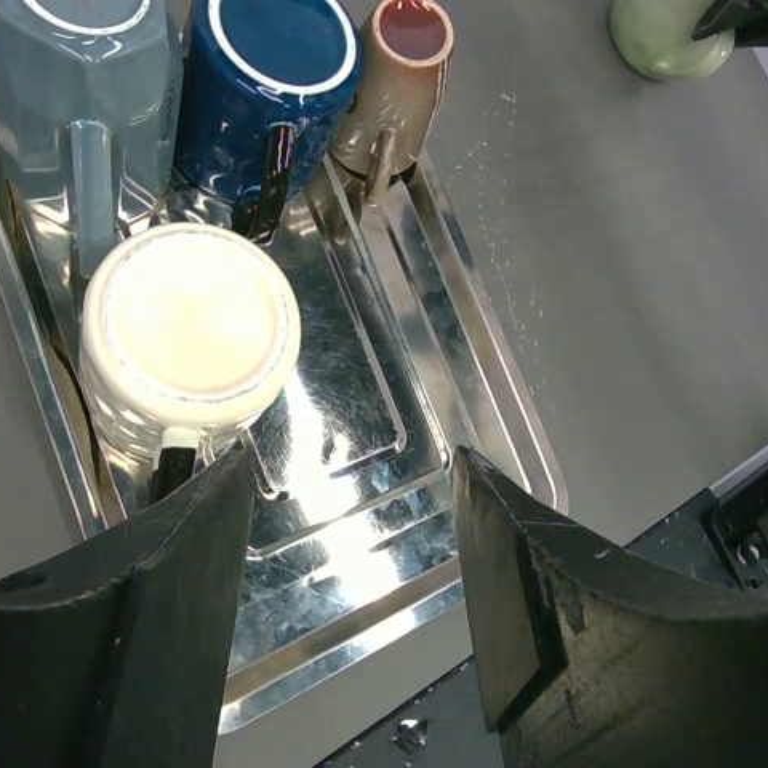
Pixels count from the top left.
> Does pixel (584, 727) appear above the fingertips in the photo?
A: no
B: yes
A: no
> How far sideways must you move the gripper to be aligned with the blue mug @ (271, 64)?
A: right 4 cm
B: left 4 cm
B: left 4 cm
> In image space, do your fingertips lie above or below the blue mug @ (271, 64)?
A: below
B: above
A: below
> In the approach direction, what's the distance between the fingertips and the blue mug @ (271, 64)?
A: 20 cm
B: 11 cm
A: 20 cm
